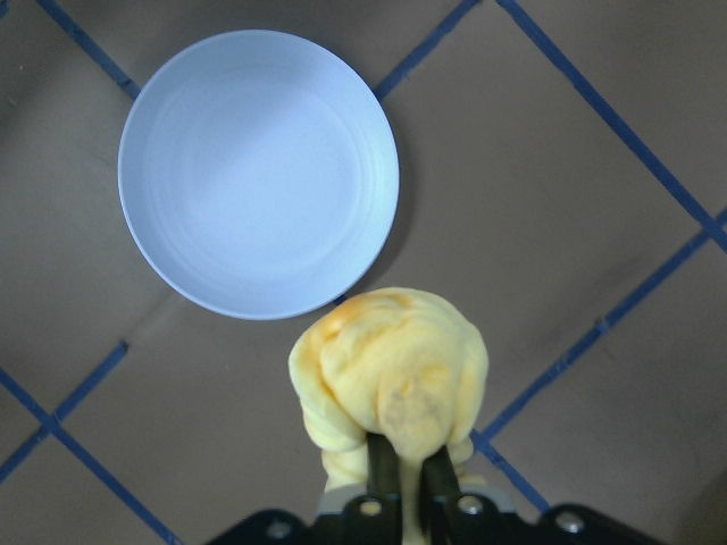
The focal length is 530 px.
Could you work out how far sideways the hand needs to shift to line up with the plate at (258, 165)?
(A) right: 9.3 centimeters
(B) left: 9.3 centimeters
B
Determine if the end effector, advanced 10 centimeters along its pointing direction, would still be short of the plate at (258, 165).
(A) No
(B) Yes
B
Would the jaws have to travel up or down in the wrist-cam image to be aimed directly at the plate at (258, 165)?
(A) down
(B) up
B
